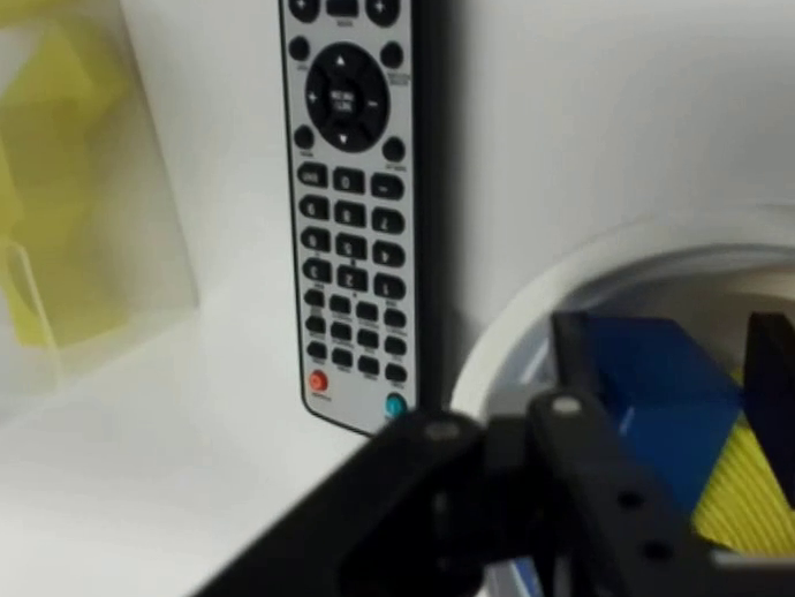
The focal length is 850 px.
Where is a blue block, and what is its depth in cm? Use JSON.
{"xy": [673, 400], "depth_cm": 15.8}
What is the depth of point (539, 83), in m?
0.221
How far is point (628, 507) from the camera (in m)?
0.096
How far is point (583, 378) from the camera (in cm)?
13.8
